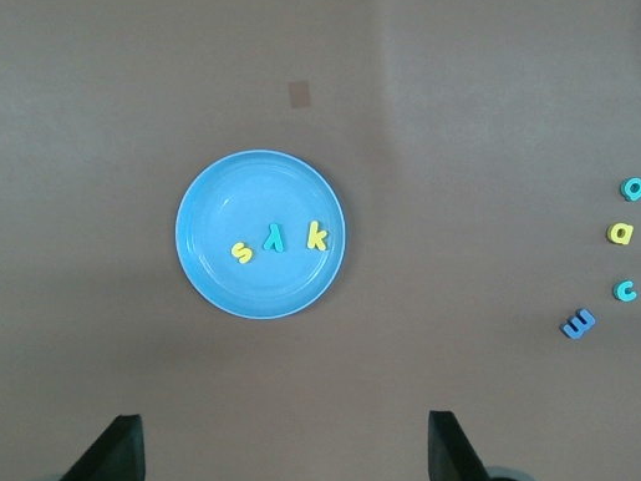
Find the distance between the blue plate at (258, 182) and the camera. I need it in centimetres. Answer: 57.0 cm
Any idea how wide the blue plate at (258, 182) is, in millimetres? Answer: 198 mm
